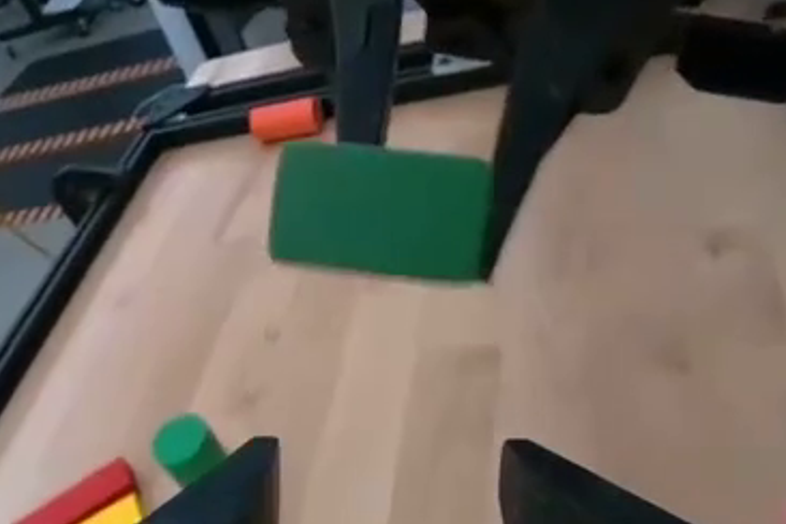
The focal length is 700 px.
left/right shift for the green block near (185, 447)	left: 3 inches
the green block near (185, 447) forward offset from the gripper tips along the gripper's pointing direction	8 inches
